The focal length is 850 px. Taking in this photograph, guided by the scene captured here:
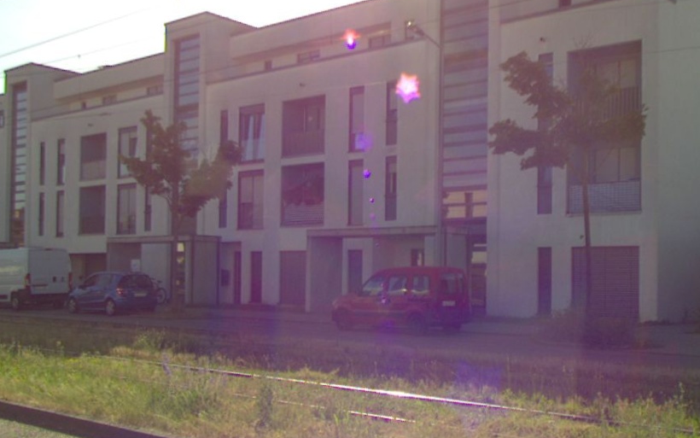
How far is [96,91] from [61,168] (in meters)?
4.55

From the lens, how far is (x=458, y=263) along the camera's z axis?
88.9 feet

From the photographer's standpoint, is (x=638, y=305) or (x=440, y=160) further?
(x=440, y=160)

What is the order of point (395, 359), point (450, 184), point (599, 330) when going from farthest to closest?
point (450, 184)
point (599, 330)
point (395, 359)

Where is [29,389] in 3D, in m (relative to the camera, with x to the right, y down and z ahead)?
(-3.28, 1.70, 8.76)

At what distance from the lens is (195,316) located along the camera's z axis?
29.7 metres

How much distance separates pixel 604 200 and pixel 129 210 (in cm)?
2532

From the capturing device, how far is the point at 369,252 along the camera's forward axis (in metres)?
32.6

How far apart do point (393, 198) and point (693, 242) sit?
1062 cm

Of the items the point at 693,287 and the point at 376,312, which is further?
the point at 693,287

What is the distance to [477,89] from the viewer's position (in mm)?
33237

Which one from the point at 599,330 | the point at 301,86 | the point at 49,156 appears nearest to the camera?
the point at 599,330

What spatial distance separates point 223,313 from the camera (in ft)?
107

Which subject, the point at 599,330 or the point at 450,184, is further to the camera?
the point at 450,184

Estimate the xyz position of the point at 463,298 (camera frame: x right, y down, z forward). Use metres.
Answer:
(2.97, 2.01, 21.99)

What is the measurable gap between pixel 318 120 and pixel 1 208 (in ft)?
80.5

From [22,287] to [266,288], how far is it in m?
9.69

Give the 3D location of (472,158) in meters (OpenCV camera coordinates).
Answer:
(4.76, -2.26, 32.79)

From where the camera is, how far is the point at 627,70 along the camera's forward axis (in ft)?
91.1

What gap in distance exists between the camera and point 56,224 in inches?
1874

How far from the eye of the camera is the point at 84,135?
46.0 m

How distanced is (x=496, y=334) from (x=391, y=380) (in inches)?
422

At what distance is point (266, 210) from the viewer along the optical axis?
36.4m
